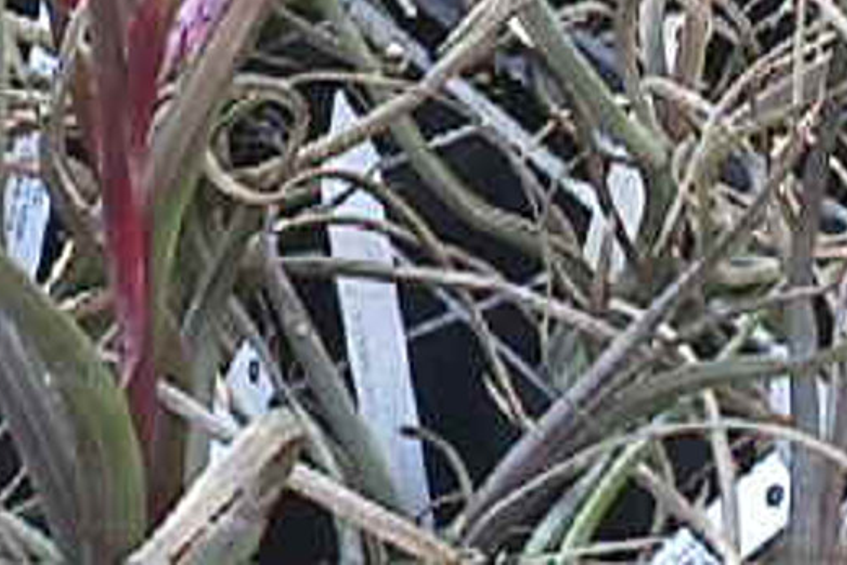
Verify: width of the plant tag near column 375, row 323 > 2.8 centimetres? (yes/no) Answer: No.
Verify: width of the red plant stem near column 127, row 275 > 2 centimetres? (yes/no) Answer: No.
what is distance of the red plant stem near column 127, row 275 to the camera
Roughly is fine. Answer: 91 centimetres.
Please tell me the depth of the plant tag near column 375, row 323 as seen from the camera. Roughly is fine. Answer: 109 centimetres.
